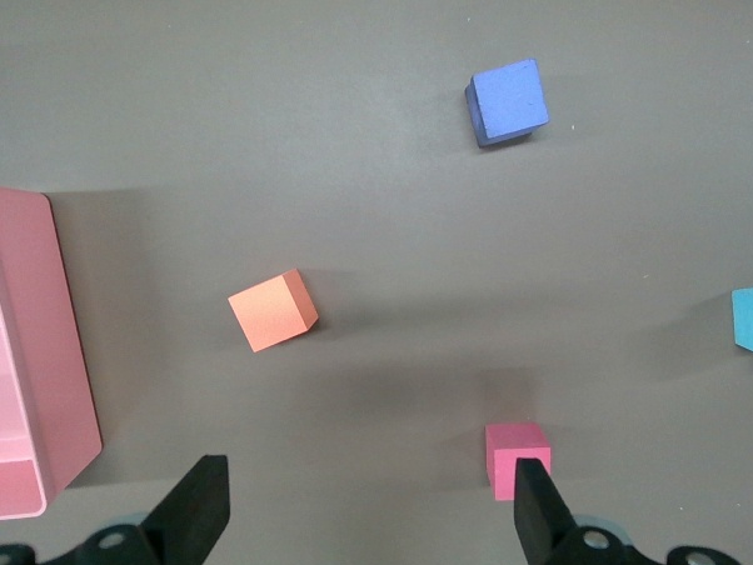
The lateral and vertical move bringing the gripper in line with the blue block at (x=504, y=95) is 101 millimeters to the right and 210 millimeters up.
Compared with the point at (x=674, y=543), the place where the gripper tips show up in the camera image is higher.
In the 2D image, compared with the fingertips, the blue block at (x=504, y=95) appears higher.
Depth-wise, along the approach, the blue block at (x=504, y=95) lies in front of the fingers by 295 millimeters.
